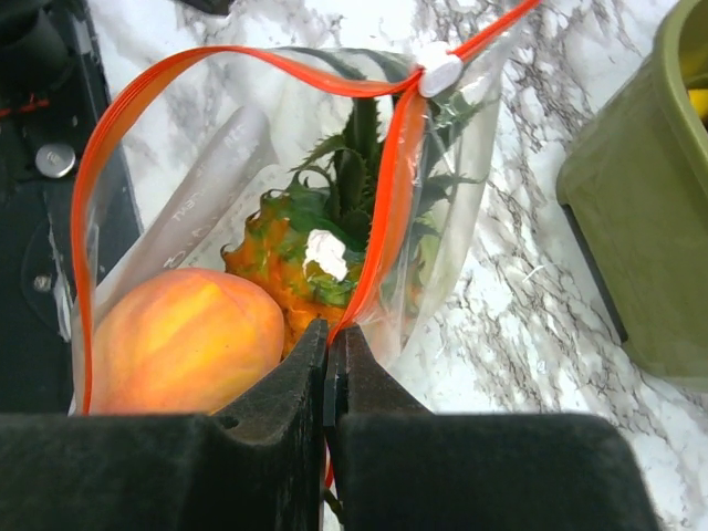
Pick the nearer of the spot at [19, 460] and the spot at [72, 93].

the spot at [19, 460]

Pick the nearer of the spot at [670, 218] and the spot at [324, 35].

the spot at [670, 218]

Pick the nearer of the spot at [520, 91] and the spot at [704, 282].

the spot at [704, 282]

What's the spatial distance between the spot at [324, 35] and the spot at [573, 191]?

about 265 mm

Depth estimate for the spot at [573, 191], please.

about 398 mm

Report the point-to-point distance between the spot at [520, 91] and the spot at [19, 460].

about 494 mm

